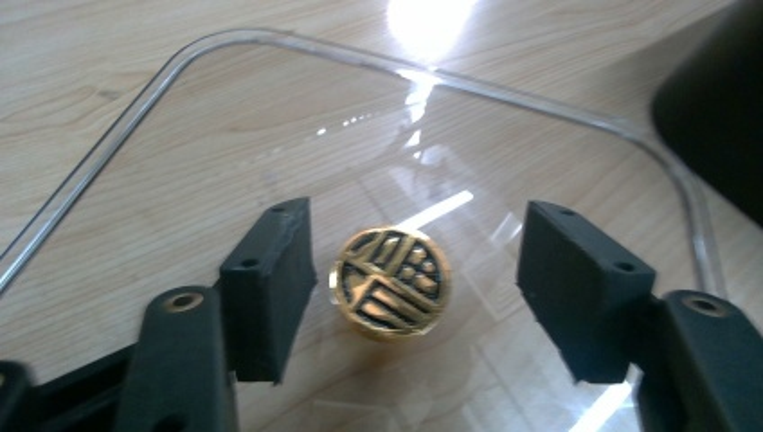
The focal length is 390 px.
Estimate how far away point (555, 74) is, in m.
0.213
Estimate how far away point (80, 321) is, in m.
0.125
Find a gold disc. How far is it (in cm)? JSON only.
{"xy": [391, 272], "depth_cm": 10.8}
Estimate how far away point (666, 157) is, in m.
0.189
